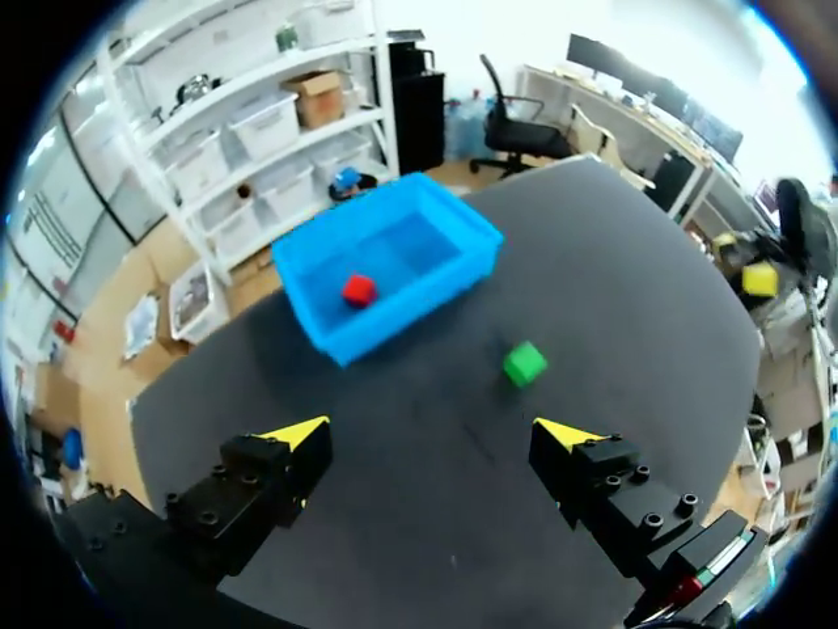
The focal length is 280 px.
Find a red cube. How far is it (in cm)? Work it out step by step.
Pixel: (359, 294)
Endpoints: (348, 303), (371, 279)
Size in the image = sqrt((371 - 348)^2 + (303 - 279)^2) = 33 px
Actual size: about 3.8 cm
Distance from the camera = focal length * actual size / size in the image = 280 * 3.8 / 33 = 32.2 cm
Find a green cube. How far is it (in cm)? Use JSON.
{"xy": [525, 361], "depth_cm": 26.9}
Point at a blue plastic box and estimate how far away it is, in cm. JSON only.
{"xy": [406, 235], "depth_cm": 38.5}
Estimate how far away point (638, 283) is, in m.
0.35
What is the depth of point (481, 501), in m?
0.23
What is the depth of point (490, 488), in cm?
23.5
